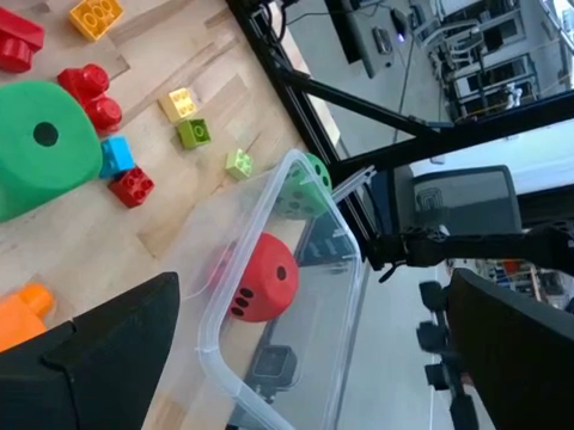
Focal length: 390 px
Turned a quarter turn clockwise, would the blue block located at column 117, row 155 sit above the green die located at column 13, row 143 in the picture?
Answer: no
Making a collage where they overlap and the real depth order is kept, which of the blue block located at column 117, row 155 or the green die located at column 13, row 143 goes behind?
Answer: the blue block
Project the centers of the green die located at column 13, row 143 and the blue block located at column 117, row 155 onto the image's horizontal axis. Which end of the resulting interval, right or left, comes from the blue block located at column 117, row 155?
Answer: right
A robot ignoring depth compares the image sizes of the blue block located at column 117, row 155 and the green die located at column 13, row 143. Would it underestimate or overestimate the true size of the green die located at column 13, row 143 relative to the blue block located at column 117, row 155?
Answer: overestimate
